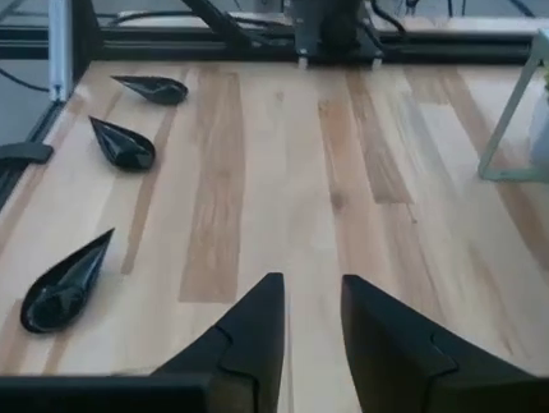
Along the approach vector, what's the offset from the TCP to the leaf-shaped black plate located at (x=59, y=294)? I need it in mm. Answer in JSON.

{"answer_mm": 187}

To point the jaws dead-on at the leaf-shaped black plate located at (x=59, y=294), how much should they move horizontally and vertically in the gripper frame? I need it in mm. Answer in JSON. Count right and up as positive.

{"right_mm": -178, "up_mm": -109}

